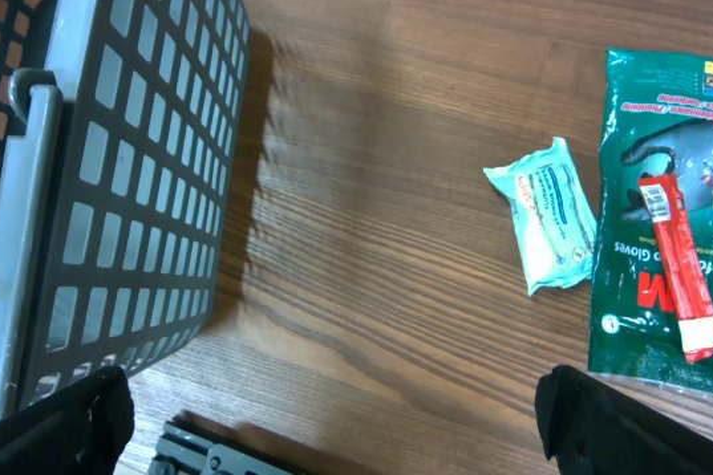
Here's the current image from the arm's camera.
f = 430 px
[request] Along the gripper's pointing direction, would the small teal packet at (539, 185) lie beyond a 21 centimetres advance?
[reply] Yes.
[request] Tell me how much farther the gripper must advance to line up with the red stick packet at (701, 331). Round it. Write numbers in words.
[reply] Twenty-one centimetres.
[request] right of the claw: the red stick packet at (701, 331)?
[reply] Yes.
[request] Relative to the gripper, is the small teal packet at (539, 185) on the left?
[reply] No.
